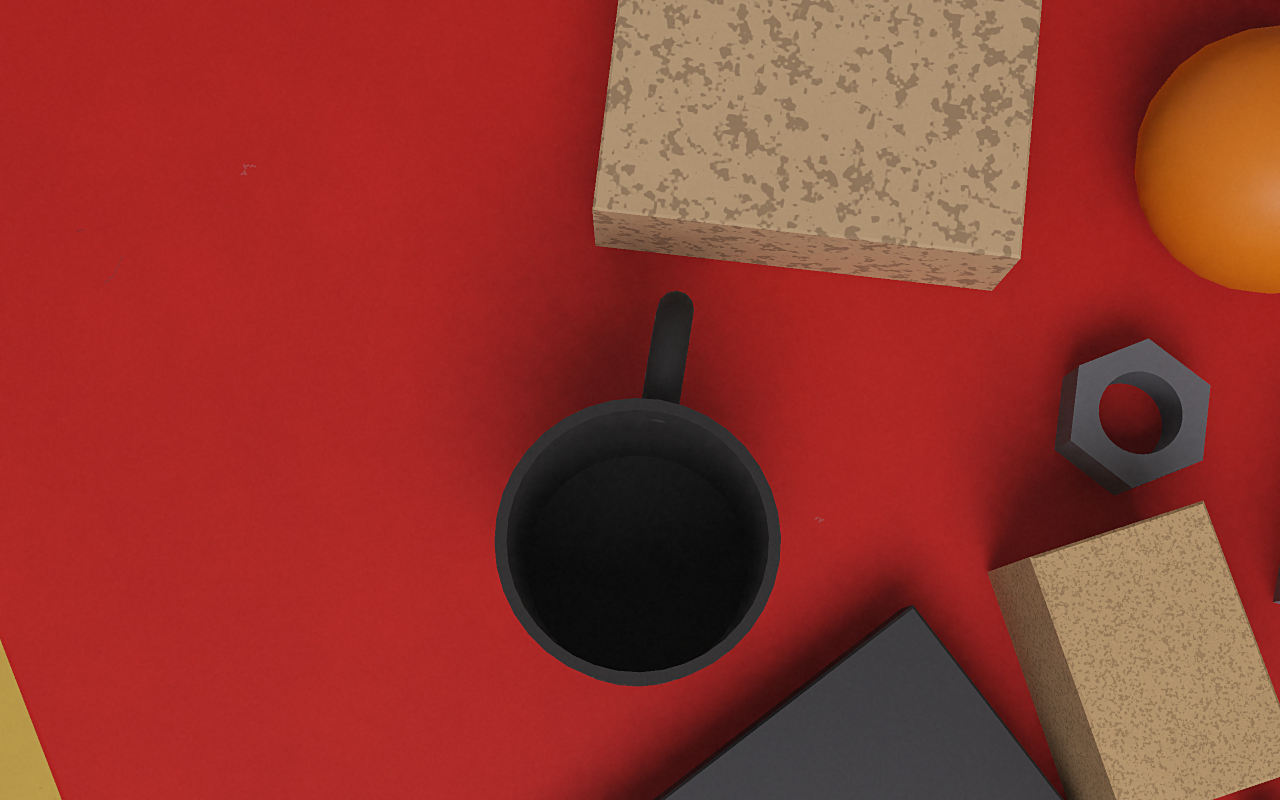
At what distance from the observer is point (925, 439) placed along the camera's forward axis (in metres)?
0.54

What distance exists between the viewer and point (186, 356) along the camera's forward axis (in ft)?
1.77

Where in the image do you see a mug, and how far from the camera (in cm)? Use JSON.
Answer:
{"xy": [639, 530], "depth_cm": 52.9}

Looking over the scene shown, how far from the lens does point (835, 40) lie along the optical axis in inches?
20.21

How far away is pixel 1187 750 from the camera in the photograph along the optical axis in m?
0.47

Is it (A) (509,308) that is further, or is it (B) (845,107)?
(A) (509,308)

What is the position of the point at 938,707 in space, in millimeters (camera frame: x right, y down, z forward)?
(84, 86, 501)

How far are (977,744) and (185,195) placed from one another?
0.29 metres

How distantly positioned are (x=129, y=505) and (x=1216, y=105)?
33.3 centimetres

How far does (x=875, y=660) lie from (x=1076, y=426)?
0.09m

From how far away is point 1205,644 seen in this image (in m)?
0.47

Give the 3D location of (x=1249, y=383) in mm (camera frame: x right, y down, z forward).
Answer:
(184, -5, 541)

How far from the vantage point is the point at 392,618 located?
1.734ft

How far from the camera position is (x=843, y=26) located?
1.687 ft

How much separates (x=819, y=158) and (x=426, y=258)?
0.410 feet

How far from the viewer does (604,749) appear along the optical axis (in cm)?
52.2
